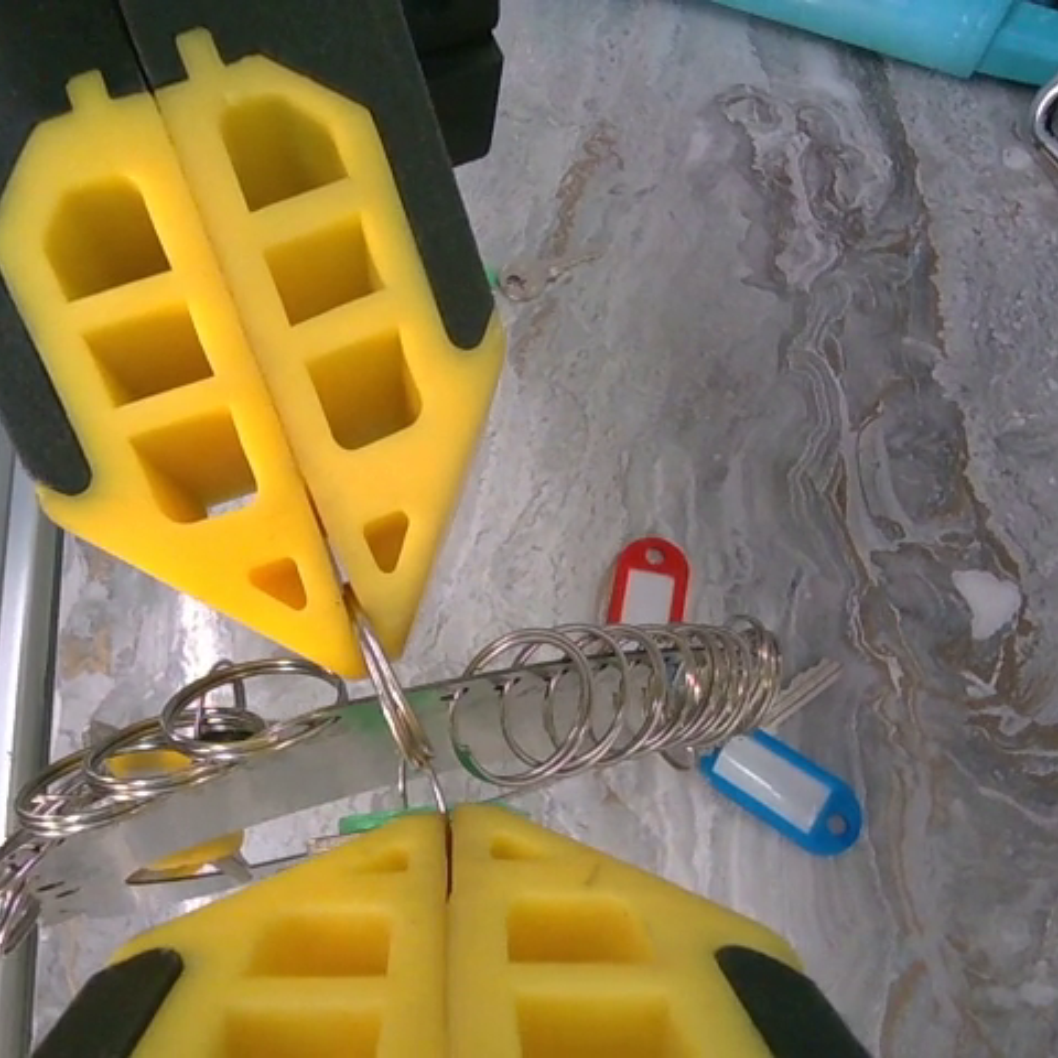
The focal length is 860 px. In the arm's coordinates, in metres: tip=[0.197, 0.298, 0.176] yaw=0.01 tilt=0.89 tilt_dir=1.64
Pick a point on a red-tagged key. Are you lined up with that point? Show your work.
Red-tagged key: pixel (646, 578)
Going straight down, the gripper lands at: (494, 906)
Error right in the picture ≈ 0.052 m
Error up in the picture ≈ 0.093 m
Picture right, in the arm's axes = (cos(yaw), sin(yaw)) = (cos(0.01), sin(0.01)) = (1.000, 0.010)
Picture up, in the arm's axes = (-sin(yaw), cos(yaw)) = (-0.010, 1.000)
Move = error right × picture right + error up × picture up = 0.052 × (1.000, 0.010) + 0.093 × (-0.010, 1.000) = (0.051, 0.094) m
New position = tip + move = (0.197, 0.298) + (0.051, 0.094) = (0.248, 0.392) m
Length of the move = √(0.051² + 0.094²) = 0.107 m
Lined up (within 0.02 m)? 0.107 ≥ 0.02, so no
